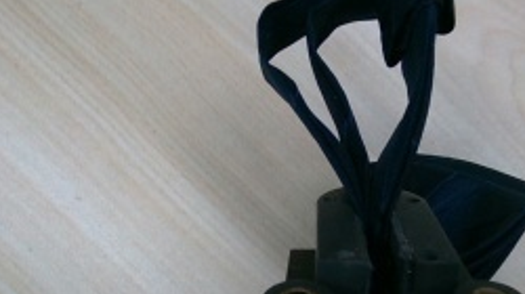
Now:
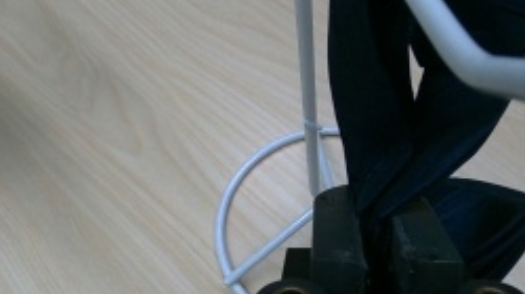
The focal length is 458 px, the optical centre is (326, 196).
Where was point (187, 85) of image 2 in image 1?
out of view
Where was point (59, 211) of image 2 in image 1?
out of view
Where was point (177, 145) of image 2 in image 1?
out of view
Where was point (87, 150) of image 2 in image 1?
out of view
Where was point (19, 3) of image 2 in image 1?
out of view
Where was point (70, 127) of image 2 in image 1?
out of view
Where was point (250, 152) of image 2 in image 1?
out of view
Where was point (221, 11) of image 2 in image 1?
out of view
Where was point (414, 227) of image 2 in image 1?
on the gripper
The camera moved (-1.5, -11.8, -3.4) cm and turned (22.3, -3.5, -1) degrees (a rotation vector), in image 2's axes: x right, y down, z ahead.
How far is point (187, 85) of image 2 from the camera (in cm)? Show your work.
Match in image 1: out of view, so can't triangulate
Estimated depth: about 32.8 cm
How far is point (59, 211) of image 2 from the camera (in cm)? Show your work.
Match in image 1: out of view, so can't triangulate
Estimated depth: about 27.9 cm
